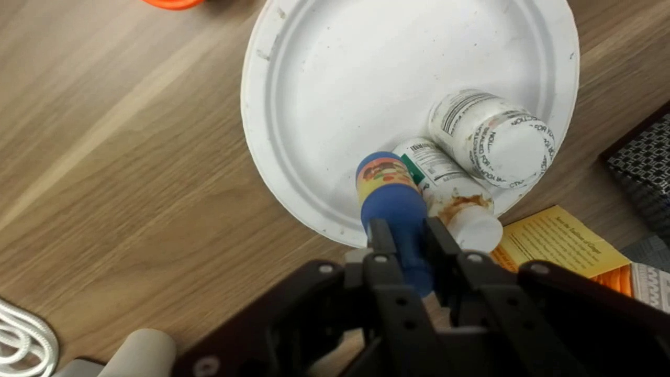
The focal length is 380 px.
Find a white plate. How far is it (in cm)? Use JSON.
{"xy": [354, 62], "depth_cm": 25.4}
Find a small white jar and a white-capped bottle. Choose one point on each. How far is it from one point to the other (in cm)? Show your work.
Small white jar: pixel (499, 142), depth ≈ 19.0 cm
White-capped bottle: pixel (459, 200), depth ≈ 20.7 cm
Difference in the image plane ≈ 3.3 cm
Depth difference = 20.7 - 19.0 = 1.7 cm
Distance = √(difference in the image plane² + depth difference²) = √(3.3² + 1.7²) = 3.7 cm
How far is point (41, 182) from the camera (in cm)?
28.1
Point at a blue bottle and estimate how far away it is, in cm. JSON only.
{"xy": [391, 202], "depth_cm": 17.1}
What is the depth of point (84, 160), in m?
0.275
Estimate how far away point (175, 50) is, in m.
0.249
